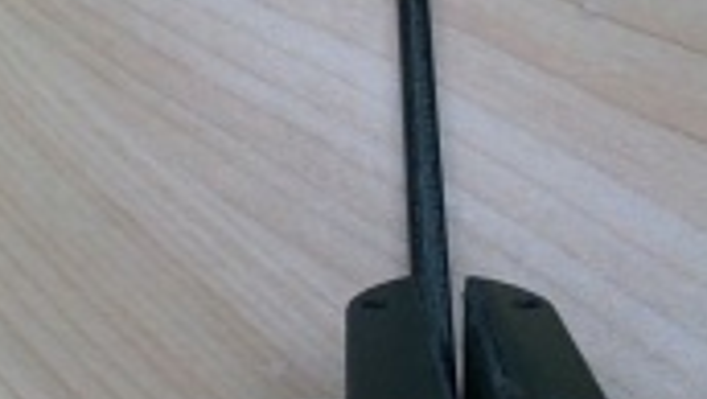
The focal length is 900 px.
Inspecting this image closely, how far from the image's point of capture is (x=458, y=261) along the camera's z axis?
12.0cm

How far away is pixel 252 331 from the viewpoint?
116mm

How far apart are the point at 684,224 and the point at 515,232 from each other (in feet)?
0.08

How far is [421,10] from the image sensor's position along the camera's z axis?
142mm

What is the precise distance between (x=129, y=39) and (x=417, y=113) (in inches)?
1.82

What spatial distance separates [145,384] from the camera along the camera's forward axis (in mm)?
113

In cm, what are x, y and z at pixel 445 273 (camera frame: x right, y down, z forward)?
(1.2, 1.0, 11.6)

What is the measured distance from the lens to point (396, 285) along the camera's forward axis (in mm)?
107

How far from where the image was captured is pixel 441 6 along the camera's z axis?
143 millimetres

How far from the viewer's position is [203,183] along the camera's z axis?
128 millimetres

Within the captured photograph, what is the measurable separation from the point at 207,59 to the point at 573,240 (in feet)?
0.20

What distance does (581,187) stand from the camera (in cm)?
12.6

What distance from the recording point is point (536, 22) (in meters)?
0.14

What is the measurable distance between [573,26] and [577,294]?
0.149ft

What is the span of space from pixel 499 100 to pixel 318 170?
29 mm

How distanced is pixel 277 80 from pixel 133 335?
0.146 ft

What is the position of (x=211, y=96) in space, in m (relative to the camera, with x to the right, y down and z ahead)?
(-0.021, -0.015, 0.135)

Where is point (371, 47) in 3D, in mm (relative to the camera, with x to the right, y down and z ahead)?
(3, -23, 139)
